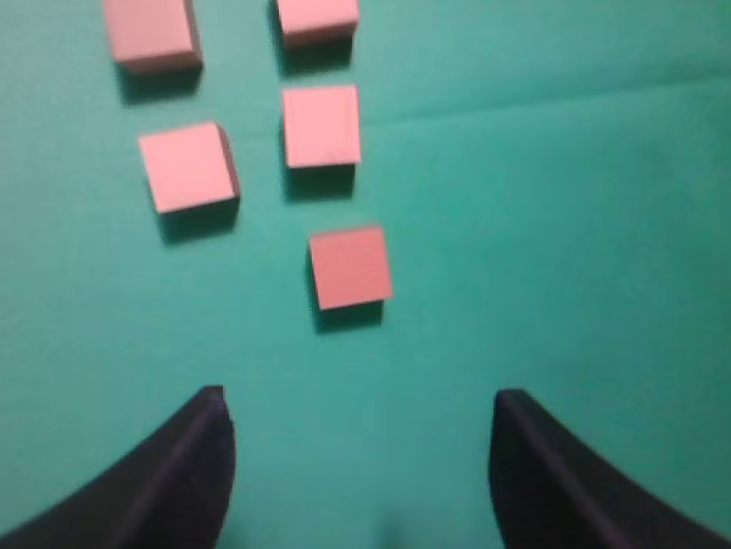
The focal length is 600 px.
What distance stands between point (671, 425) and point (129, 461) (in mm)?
294

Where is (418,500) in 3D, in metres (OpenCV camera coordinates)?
(0.025, 0.107, 0.290)

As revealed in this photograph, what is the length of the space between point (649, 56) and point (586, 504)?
270 mm

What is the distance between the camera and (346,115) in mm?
234

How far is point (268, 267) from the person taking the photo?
0.27 m

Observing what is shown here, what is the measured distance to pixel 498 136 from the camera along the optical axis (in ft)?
0.90

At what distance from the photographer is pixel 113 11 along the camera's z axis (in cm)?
22.4

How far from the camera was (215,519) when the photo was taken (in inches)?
4.27

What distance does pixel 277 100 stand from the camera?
26.0 centimetres

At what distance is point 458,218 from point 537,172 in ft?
0.14

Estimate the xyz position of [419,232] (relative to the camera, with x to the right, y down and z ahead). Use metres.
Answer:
(0.025, -0.019, 0.274)

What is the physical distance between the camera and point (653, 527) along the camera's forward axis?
0.242ft

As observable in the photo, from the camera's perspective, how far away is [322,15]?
0.753 ft

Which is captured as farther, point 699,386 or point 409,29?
point 699,386

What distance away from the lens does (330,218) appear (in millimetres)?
268

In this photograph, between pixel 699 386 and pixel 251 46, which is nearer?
pixel 251 46

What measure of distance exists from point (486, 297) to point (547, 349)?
0.137 ft

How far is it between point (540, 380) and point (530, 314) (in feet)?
0.11

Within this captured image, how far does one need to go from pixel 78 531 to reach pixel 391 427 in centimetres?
22.2

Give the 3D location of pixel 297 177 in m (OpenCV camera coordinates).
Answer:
(-0.030, -0.043, 0.265)
